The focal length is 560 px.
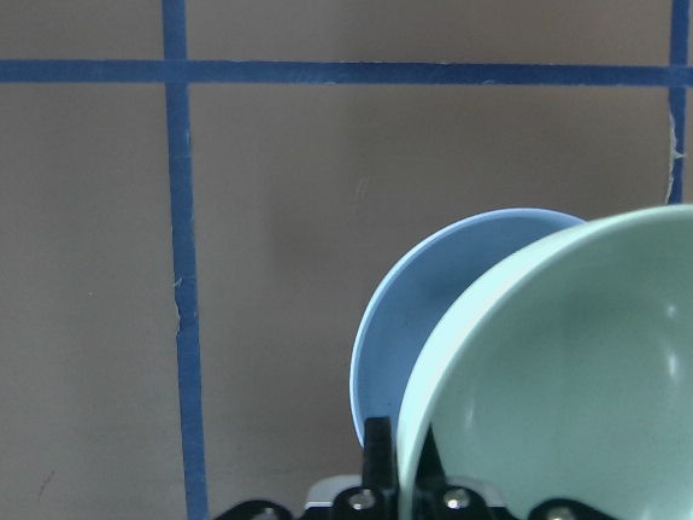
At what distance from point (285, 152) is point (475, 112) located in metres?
0.086

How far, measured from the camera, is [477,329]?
0.452 feet

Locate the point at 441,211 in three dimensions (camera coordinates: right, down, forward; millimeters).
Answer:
(43, -22, 251)

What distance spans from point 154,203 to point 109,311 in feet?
0.169

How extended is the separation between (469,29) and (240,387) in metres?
0.189

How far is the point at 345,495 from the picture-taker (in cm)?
11.6

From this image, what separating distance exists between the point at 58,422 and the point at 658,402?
9.37 inches

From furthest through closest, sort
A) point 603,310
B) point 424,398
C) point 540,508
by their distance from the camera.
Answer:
1. point 603,310
2. point 424,398
3. point 540,508

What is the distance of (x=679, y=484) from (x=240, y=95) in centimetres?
21.1

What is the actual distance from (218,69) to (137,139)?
0.045m

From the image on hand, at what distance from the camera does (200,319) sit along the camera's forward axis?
0.815 ft

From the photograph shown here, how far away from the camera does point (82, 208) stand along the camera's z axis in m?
0.236

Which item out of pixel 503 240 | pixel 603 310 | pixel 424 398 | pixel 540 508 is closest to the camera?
pixel 540 508

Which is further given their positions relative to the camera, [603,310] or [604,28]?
[604,28]

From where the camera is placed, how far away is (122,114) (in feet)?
0.759

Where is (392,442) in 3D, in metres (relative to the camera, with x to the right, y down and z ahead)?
(0.012, 0.048, 0.147)

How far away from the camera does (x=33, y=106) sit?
228 millimetres

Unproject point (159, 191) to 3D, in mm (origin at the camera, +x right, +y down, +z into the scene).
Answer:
(-80, -29, 238)

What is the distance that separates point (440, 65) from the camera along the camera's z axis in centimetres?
24.2

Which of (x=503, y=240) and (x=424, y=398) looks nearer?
(x=424, y=398)

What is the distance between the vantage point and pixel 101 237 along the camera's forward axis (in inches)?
9.40

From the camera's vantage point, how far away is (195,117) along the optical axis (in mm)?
235

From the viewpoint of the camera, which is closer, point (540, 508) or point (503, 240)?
point (540, 508)
